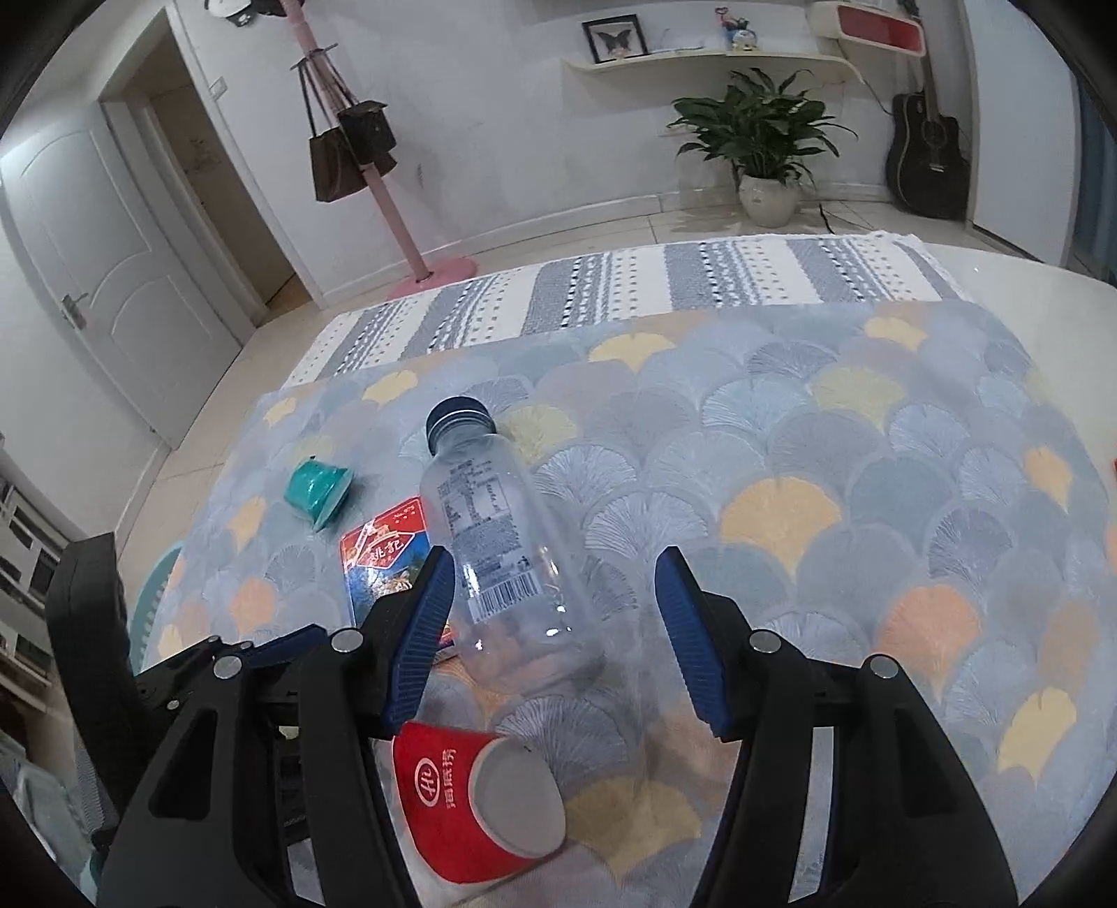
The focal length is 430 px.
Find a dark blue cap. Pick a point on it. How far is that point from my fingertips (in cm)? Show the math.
Where the fingertips would meet: pixel (561, 573), depth ≈ 12.9 cm
Dark blue cap: pixel (455, 411), depth ≈ 23.6 cm
Ahead = object depth - fingertip depth = 23.6 - 12.9 = 10.7 cm
Right of the fingertips ≈ -5.8 cm
Down from the fingertips ≈ -6.1 cm
Total distance = sqrt(ahead^2 + right^2 + down^2) = sqrt(10.7^2 + (-5.8)^2 + (-6.1)^2) = 13.6 cm
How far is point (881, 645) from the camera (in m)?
0.126
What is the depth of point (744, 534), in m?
0.178
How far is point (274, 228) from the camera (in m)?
1.409
